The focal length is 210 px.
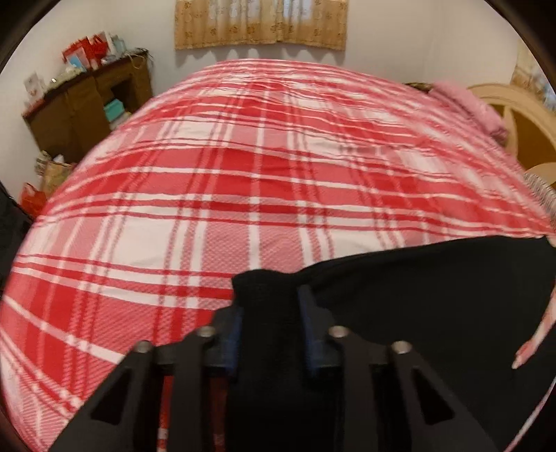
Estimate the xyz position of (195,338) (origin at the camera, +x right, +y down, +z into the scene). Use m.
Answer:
(-0.030, 0.039, 0.072)

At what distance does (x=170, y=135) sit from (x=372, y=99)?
51.5 cm

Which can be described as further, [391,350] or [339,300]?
[339,300]

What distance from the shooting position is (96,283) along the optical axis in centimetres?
10.6

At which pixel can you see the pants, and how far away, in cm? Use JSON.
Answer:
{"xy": [434, 295], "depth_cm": 12.0}

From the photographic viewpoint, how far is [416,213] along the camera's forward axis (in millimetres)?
184

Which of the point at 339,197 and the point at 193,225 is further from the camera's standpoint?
the point at 339,197

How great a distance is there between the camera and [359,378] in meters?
0.05

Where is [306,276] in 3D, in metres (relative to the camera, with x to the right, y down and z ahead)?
(0.021, 0.023, 0.122)

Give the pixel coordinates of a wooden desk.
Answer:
(83, 104)

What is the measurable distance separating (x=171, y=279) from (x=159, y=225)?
4.6 centimetres

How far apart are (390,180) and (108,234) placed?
0.933ft

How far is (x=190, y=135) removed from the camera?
0.22 m

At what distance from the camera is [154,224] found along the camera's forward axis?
0.14 m

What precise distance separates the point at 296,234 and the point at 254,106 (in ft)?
0.81

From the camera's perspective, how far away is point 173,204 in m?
0.15

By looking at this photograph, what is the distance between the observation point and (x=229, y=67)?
0.63 m

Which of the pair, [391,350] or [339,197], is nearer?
[391,350]

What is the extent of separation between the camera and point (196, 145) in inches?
8.15
